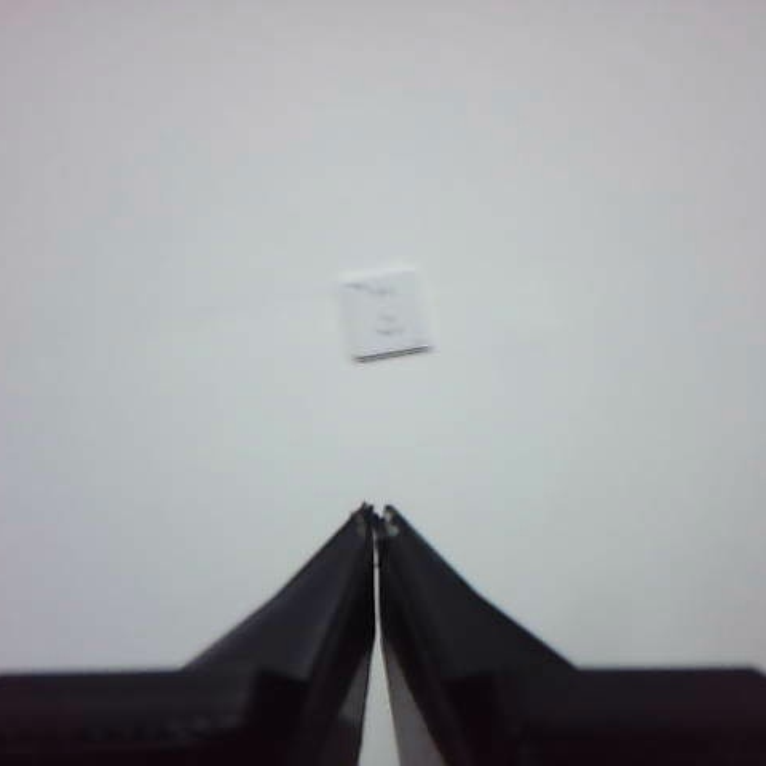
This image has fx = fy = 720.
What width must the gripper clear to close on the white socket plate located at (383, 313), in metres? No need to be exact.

roughly 0.10 m

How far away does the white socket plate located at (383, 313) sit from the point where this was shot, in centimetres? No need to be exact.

81 cm.

